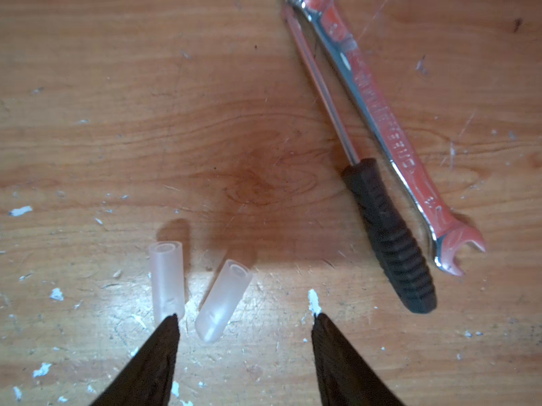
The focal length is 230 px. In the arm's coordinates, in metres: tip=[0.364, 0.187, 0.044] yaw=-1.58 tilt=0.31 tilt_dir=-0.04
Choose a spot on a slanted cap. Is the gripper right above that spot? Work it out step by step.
Slanted cap: at (222, 302)
Where the gripper would land: (243, 292)
Gap right in the picture ~ -0.010 m
Gap up in the picture ~ -0.004 m
Picture right, in the arm's axes = (cos(yaw), sin(yaw)) = (cos(-1.58), sin(-1.58)) = (-0.009, -1.000)
Picture up, in the arm's axes = (-sin(yaw), cos(yaw)) = (1.000, -0.009)
Move = gap right * picture right + gap up * picture up = -0.010 * (-0.009, -1.000) + (-0.004) * (1.000, -0.009) = (-0.004, 0.010) m
New position = tip + move = (0.364, 0.187) + (-0.004, 0.010) = (0.360, 0.197) m
Length of the move = sqrt((-0.004)**2 + 0.010**2) = 0.011 m
Lined up (within 0.02 m)? 0.011 < 0.02, so yes
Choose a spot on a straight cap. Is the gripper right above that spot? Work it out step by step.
Straight cap: at (166, 277)
Where the gripper would land: (243, 292)
Gap right in the picture ~ -0.036 m
Gap up in the picture ~ 0.012 m
Picture right, in the arm's axes = (cos(yaw), sin(yaw)) = (cos(-1.58), sin(-1.58)) = (-0.009, -1.000)
Picture up, in the arm's axes = (-sin(yaw), cos(yaw)) = (1.000, -0.009)
Move = gap right * picture right + gap up * picture up = -0.036 * (-0.009, -1.000) + 0.012 * (1.000, -0.009) = (0.012, 0.036) m
New position = tip + move = (0.364, 0.187) + (0.012, 0.036) = (0.376, 0.223) m
Length of the move = sqrt(0.012**2 + 0.036**2) = 0.038 m
Lined up (within 0.02 m)? 0.038 >= 0.02, so no
